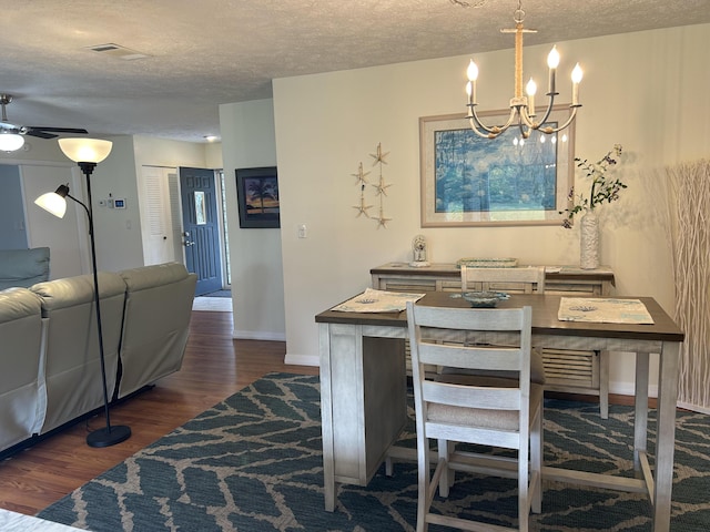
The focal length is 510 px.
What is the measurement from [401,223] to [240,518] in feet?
7.99

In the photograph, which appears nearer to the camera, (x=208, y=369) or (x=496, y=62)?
(x=496, y=62)

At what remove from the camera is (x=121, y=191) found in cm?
707

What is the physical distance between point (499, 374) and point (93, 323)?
7.82ft

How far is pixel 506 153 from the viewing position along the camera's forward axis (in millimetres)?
3650

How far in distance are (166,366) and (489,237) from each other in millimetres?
2621

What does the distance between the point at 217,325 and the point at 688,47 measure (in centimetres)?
511

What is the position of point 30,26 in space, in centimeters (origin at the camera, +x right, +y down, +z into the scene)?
(-179, -133, 282)

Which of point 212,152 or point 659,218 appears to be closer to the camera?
point 659,218

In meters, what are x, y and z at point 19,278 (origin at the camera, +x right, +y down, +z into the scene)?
(-3.32, 0.13, 5.05)

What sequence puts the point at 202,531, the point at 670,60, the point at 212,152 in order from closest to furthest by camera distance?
the point at 202,531
the point at 670,60
the point at 212,152

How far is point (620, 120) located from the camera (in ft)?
11.2

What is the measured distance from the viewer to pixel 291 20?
9.37 ft

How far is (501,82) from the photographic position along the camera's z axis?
362 cm

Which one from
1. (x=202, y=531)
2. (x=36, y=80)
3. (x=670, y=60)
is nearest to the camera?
(x=202, y=531)

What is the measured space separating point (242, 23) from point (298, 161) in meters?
1.48

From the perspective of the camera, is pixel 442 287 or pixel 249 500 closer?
pixel 249 500

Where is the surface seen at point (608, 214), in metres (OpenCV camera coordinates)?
(1.73, -0.35, 3.49)

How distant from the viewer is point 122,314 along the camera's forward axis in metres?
3.32

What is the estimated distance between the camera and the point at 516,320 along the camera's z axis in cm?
175

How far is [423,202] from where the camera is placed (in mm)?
3920

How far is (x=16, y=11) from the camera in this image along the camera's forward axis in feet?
8.55

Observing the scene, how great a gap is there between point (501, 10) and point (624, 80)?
1.13 meters
